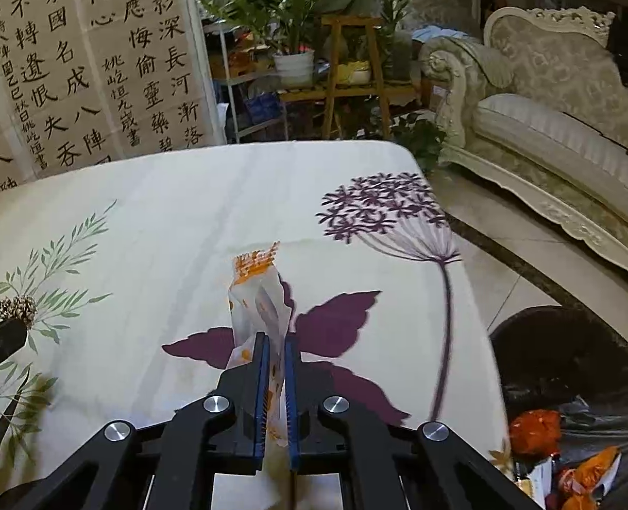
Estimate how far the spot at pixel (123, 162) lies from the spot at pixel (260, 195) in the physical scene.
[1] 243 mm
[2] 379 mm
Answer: 1
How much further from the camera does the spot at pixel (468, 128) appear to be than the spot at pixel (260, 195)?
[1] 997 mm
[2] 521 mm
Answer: 1
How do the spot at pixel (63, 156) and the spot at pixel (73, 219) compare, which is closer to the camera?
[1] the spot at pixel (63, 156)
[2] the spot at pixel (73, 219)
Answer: 2
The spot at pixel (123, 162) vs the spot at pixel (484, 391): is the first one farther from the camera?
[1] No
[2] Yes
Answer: 2
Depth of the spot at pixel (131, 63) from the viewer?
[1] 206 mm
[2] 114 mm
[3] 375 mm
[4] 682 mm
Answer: 4
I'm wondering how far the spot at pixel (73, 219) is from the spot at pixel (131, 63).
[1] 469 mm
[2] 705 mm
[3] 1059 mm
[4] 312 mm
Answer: 2
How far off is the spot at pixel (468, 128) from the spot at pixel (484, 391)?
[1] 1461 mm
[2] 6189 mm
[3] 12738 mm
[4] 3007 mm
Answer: 1
